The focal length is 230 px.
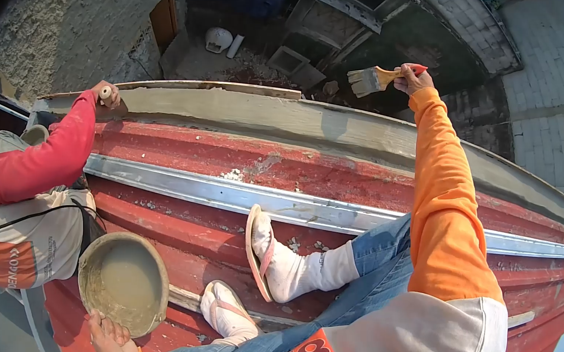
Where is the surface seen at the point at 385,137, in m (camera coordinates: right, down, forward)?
(0.264, -0.104, 0.536)

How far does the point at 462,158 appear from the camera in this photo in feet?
0.915

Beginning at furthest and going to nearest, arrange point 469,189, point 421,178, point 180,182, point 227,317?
point 180,182
point 227,317
point 421,178
point 469,189

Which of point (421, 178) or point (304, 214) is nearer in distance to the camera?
point (421, 178)

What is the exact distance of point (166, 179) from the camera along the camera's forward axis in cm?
55.1

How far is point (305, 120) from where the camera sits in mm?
565

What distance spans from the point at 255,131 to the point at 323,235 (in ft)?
1.054

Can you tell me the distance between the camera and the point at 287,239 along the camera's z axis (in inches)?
21.82

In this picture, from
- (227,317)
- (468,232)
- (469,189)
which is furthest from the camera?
(227,317)

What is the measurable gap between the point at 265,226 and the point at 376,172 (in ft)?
0.978

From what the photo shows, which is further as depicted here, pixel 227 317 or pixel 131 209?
pixel 131 209

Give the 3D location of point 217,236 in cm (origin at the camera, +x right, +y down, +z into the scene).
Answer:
(-16.9, 15.3, 55.7)

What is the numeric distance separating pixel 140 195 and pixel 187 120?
273mm

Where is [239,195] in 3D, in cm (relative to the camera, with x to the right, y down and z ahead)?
(-10.3, 4.5, 53.7)

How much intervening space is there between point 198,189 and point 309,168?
281 millimetres

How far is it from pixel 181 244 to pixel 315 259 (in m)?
0.366

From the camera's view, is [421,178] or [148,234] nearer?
[421,178]

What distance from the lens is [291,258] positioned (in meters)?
0.478

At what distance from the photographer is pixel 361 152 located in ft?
1.822

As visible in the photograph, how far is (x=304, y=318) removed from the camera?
20.43 inches

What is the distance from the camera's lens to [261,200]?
0.531 meters

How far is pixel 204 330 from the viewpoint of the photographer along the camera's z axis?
52.6 cm

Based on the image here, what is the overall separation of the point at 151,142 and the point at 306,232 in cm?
52.1
